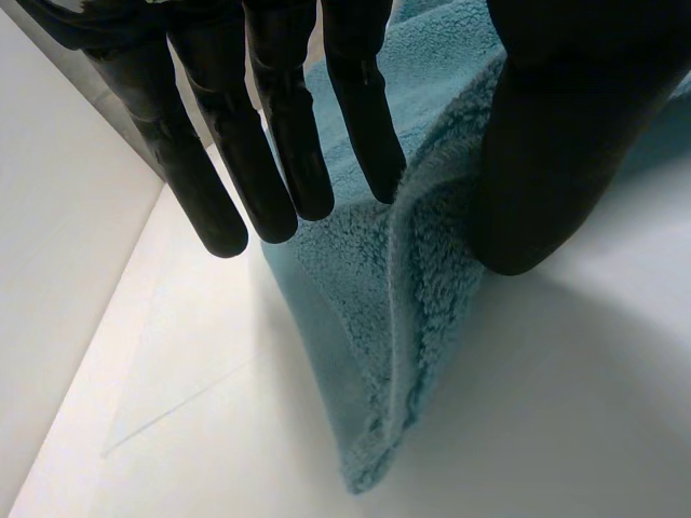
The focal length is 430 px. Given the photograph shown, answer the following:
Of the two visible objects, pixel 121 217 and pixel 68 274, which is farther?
pixel 121 217

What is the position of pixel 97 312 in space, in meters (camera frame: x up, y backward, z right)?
(-0.042, -0.358, -0.212)

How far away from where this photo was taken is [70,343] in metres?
0.316

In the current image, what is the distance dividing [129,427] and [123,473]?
0.91 inches

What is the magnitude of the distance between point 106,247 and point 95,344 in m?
0.140

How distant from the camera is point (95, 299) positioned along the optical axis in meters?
0.366

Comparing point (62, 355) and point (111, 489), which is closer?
point (111, 489)

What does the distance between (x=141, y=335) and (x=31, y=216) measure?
0.603 feet

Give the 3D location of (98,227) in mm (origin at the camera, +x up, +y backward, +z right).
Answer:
(37, -433, -255)

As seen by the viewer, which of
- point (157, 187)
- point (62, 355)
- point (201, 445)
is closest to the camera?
point (201, 445)

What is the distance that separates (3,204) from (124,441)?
0.261 meters

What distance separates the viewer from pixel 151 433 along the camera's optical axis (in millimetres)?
194

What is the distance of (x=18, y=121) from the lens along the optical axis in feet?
1.368

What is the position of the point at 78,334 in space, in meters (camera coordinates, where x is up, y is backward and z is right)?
(-0.056, -0.328, -0.209)

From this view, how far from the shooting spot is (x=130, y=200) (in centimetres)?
52.2

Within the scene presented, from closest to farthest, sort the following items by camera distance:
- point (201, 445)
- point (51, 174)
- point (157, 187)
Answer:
point (201, 445) → point (51, 174) → point (157, 187)

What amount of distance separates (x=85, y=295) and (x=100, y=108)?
364 millimetres

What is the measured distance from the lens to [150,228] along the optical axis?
0.471 meters

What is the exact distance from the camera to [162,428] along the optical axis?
0.193m

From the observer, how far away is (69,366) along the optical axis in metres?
0.303

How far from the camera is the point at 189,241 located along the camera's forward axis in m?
0.360

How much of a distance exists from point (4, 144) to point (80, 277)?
145 mm
